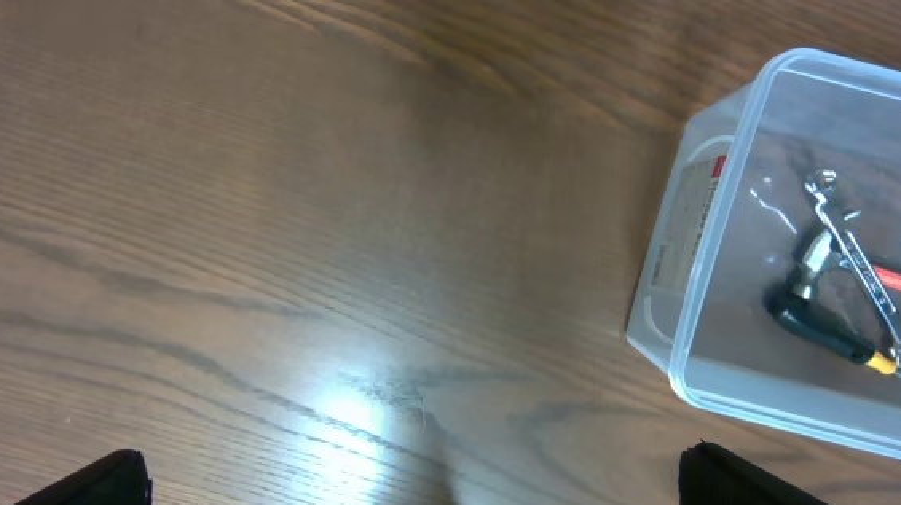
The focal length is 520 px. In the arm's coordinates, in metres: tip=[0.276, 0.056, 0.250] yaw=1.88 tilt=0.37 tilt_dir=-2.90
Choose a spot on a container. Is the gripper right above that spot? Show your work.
Container: at (833, 112)
Going straight down, the gripper lands at: (419, 303)
Offset right in the image ~ 0.241 m
Offset up in the image ~ 0.123 m
Image right, in the arm's axes = (cos(yaw), sin(yaw)) = (cos(1.88), sin(1.88)) = (-0.304, 0.953)
Image up, in the arm's axes = (-sin(yaw), cos(yaw)) = (-0.953, -0.304)
Move = offset right * image right + offset up * image up = 0.241 * (-0.304, 0.953) + 0.123 * (-0.953, -0.304) = (-0.190, 0.192) m
Target = tip + move = (0.276, 0.056) + (-0.190, 0.192) = (0.086, 0.248) m
Length of the move = sqrt((-0.190)**2 + 0.192**2) = 0.270 m
Lined up (within 0.02 m)? 0.270 >= 0.02, so no
